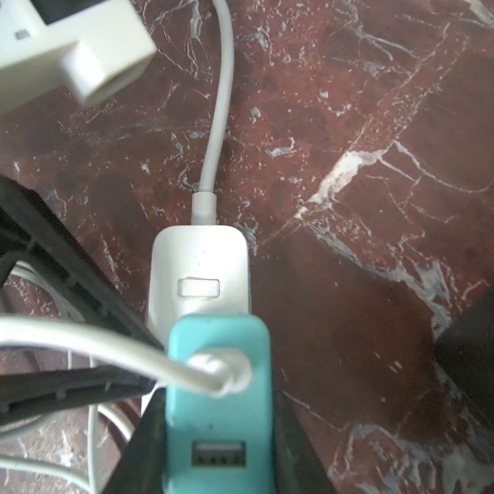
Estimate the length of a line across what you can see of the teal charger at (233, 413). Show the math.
Actual size ≈ 2.5 cm
Endpoints: (166, 413), (272, 414)
Size in the image = sqrt((272 - 166)^2 + (414 - 413)^2) = 106 px
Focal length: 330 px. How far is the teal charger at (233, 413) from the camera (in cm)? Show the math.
Distance = focal length * actual size / size in the image = 330 * 2.5 / 106 = 7.8 cm
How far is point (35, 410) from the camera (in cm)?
9.5
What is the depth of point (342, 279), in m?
0.149
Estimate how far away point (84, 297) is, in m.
0.100
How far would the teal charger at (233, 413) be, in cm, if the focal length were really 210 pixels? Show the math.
Distance = focal length * actual size / size in the image = 210 * 2.5 / 106 = 5.0 cm
